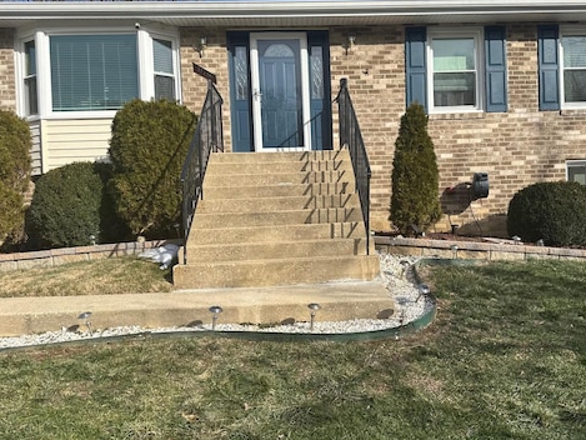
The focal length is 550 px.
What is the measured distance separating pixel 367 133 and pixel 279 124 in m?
1.57

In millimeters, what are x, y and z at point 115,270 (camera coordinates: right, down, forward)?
(-1939, 558, 6201)

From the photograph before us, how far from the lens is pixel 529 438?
8.70ft

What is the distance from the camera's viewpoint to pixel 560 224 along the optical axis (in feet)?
24.5

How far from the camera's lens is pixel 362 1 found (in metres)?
8.89

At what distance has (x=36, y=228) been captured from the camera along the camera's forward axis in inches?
319

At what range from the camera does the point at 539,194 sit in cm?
770

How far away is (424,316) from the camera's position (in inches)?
170

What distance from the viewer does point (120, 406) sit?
3.10 meters

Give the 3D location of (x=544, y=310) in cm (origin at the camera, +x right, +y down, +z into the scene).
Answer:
(216, 78, 458)

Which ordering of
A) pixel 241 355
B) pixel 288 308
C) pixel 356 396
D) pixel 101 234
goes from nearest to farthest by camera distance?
pixel 356 396, pixel 241 355, pixel 288 308, pixel 101 234

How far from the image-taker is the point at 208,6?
8945mm

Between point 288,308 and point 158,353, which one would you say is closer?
point 158,353

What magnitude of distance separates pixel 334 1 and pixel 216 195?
4099 mm

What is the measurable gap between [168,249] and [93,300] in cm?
193

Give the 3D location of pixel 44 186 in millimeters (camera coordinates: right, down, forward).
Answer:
(-3526, -468, 8145)

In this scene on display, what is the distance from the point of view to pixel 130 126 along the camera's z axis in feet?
25.2

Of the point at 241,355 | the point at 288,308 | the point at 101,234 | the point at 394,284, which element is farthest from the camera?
the point at 101,234

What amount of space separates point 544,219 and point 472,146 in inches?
92.6

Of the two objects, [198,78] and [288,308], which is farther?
[198,78]

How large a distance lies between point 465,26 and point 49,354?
27.6 ft

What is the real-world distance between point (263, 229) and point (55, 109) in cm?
518

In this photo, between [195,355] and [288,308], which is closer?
[195,355]
